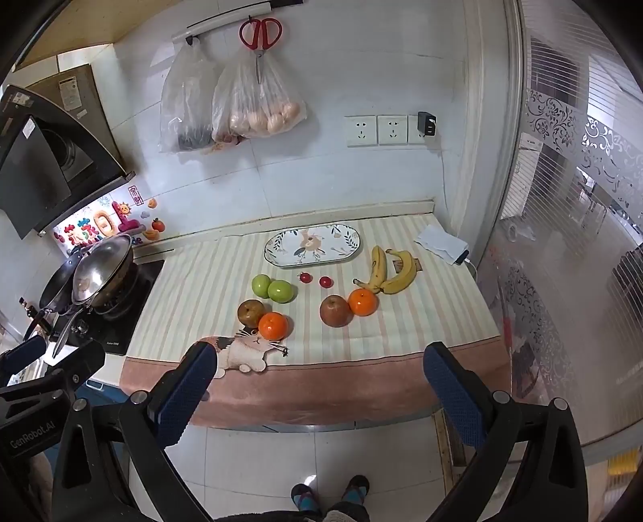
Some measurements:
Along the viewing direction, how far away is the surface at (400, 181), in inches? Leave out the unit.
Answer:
28.5
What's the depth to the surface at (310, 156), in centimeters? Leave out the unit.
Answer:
65.8
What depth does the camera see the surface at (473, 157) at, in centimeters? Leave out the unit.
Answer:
51.6
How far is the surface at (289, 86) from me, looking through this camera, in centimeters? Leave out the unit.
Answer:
46.4
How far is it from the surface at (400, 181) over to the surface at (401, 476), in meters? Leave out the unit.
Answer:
1.235
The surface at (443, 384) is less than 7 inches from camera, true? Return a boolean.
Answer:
true
